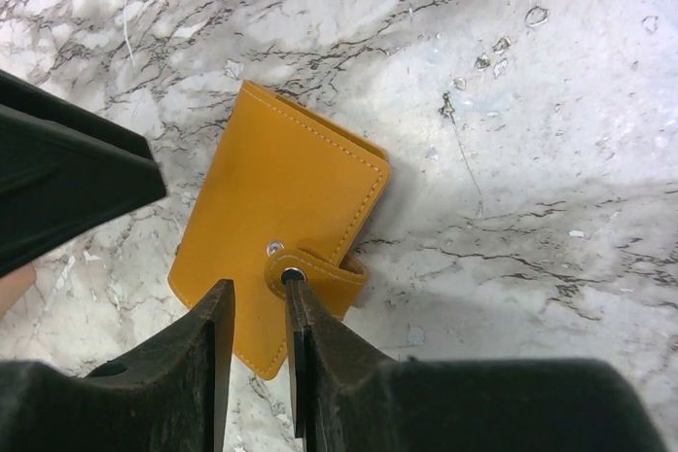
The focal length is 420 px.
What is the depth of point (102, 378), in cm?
6.9
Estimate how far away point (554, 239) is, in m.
0.133
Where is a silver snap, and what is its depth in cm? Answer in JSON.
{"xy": [275, 245], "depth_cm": 16.9}
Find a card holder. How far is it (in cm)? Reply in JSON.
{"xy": [299, 174], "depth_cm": 16.0}
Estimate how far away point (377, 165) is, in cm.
14.4
